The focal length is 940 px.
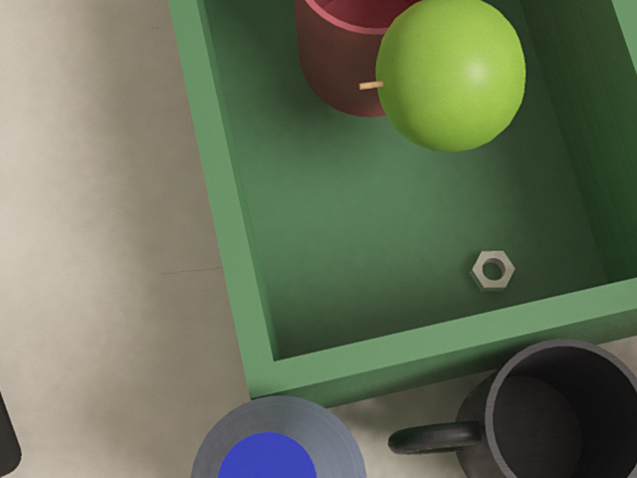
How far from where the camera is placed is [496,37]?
1.254 feet

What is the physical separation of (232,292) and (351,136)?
0.169m

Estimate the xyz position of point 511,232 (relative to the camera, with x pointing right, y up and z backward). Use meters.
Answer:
(0.103, 0.003, -0.502)

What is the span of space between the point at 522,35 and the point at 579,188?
96 mm

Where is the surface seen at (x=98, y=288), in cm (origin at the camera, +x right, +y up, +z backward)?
(-11.6, -2.6, -50.2)

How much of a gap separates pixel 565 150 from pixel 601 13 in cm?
10.6

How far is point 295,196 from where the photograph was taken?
510 mm

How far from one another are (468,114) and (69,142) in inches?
9.54

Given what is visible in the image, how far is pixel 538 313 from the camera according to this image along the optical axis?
0.372m

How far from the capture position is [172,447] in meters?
0.479

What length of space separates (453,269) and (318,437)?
0.635 feet

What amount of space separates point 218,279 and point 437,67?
183 mm

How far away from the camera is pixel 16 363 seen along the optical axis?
49.2 centimetres

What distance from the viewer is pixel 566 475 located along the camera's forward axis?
468mm

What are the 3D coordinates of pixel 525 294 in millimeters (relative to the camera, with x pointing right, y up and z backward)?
(109, -29, -493)

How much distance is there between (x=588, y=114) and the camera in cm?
46.7

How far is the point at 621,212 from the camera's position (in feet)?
1.482

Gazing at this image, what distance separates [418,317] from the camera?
1.612ft
